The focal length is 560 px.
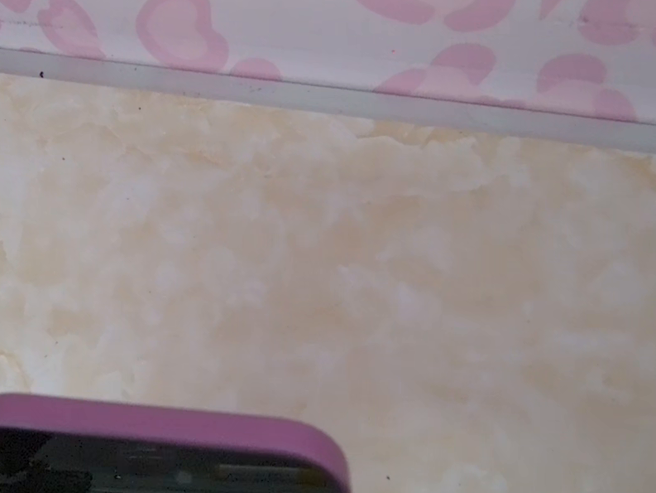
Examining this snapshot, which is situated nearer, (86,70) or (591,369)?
(591,369)

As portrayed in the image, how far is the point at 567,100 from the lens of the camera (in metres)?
0.360

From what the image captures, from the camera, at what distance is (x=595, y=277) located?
11.81 inches

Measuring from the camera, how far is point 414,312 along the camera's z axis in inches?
11.13

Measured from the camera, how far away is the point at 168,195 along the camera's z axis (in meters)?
0.298

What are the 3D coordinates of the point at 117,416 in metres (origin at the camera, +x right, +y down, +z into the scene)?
(-0.034, 0.026, 0.085)

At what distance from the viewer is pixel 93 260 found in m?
0.276

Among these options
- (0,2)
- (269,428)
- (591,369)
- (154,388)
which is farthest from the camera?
(0,2)

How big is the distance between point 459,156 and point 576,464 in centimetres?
14.9

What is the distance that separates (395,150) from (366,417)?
13.8 centimetres

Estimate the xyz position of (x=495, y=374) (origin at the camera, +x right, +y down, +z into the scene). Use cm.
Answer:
(7.0, 5.5, 27.3)

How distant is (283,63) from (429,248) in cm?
14.3

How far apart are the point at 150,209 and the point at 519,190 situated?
0.625 feet

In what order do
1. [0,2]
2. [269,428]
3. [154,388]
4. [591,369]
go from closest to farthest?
1. [269,428]
2. [154,388]
3. [591,369]
4. [0,2]

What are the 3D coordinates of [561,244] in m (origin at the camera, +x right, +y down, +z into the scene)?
(0.106, 0.001, 0.307)

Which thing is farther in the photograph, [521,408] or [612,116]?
[612,116]

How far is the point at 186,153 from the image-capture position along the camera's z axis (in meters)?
0.312

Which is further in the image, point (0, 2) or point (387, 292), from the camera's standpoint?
point (0, 2)

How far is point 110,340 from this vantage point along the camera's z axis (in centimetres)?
25.8

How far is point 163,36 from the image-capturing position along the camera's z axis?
0.344 meters

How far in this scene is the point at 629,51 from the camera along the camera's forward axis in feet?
1.093

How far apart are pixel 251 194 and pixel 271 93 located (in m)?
0.072

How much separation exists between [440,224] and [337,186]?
55mm
